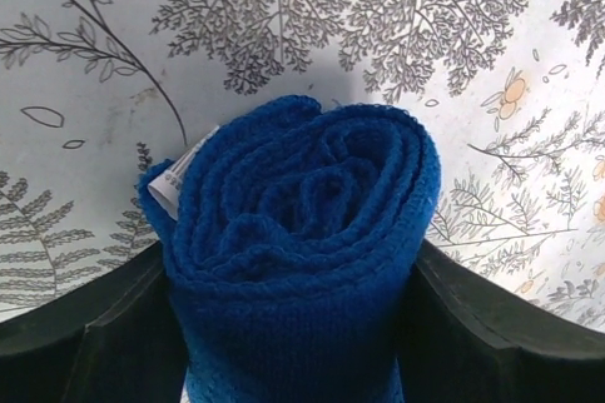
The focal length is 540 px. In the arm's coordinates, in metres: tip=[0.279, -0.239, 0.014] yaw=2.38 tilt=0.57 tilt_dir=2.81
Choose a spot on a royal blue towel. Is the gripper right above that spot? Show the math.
Royal blue towel: at (293, 235)
Going straight down, the gripper lands at: (292, 231)
Gap right in the image ~ -0.012 m
Gap up in the image ~ 0.023 m
Image right, in the arm's axes = (cos(yaw), sin(yaw)) = (cos(2.38), sin(2.38)) = (-0.724, 0.690)
Image up, in the arm's axes = (-sin(yaw), cos(yaw)) = (-0.690, -0.724)
Move = gap right * image right + gap up * image up = -0.012 * (-0.724, 0.690) + 0.023 * (-0.690, -0.724) = (-0.007, -0.025) m
Goal = tip + move = (0.279, -0.239) + (-0.007, -0.025) = (0.272, -0.264) m
Length of the move = sqrt((-0.007)**2 + (-0.025)**2) = 0.026 m
Lined up (within 0.02 m)? 0.026 >= 0.02, so no
